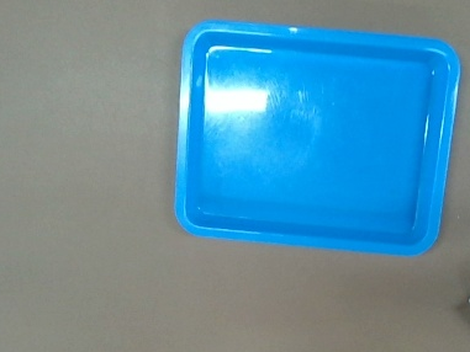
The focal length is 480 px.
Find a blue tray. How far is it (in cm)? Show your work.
Position in the image: (315, 139)
Edge pixels: (179, 126), (448, 149)
Size in pixels = sqrt((448 - 179)^2 + (149 - 126)^2) = 270 px
Real size ≈ 33.3 cm
Depth = focal length * real size / size in pixels = 480 * 33.3 / 270 = 59.2 cm
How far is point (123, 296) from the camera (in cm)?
65.6
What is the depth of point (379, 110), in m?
0.607
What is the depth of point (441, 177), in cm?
58.9
